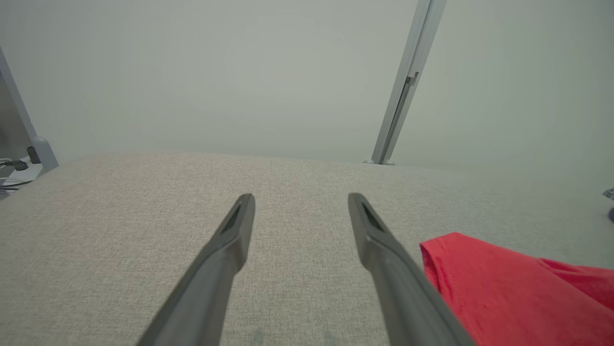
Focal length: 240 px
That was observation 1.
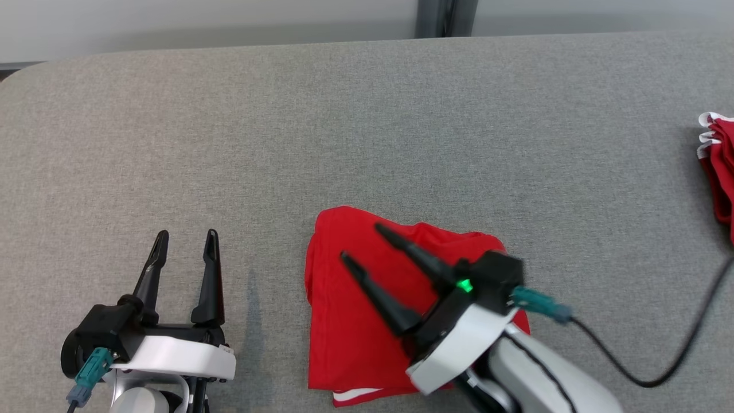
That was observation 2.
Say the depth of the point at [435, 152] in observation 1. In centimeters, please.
Roughly 77.2 cm.
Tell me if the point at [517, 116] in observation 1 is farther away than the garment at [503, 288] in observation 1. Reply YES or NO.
YES
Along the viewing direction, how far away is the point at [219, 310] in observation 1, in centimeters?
Roughly 6.8 cm.
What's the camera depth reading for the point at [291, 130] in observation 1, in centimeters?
68.6 cm from the camera.
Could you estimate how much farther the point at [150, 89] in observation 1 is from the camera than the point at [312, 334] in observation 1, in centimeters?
Around 42.8 cm, I think.
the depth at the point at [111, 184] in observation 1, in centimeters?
28.8 cm from the camera.
